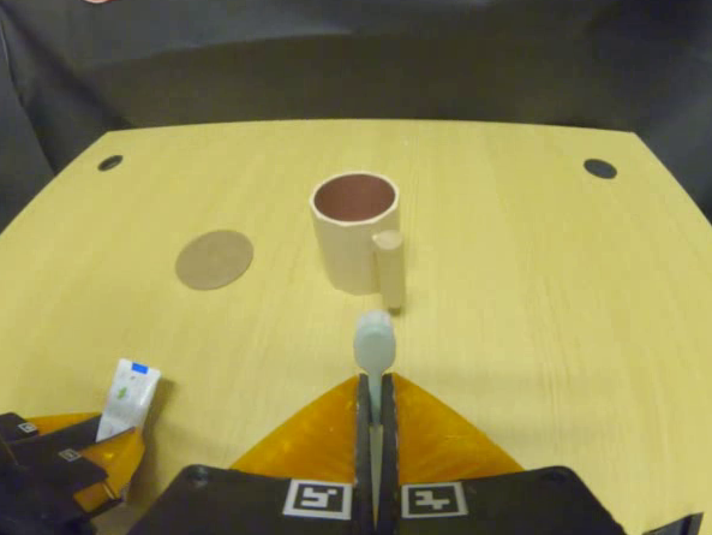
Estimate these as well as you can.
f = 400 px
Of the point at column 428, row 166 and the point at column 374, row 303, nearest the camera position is the point at column 374, row 303.
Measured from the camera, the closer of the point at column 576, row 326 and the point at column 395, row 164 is the point at column 576, row 326.
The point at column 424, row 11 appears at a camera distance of 42.3 cm.
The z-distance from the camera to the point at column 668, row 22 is 31.1 cm.
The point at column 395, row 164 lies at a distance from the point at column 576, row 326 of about 33.7 cm.
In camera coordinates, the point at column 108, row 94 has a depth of 62.3 cm.
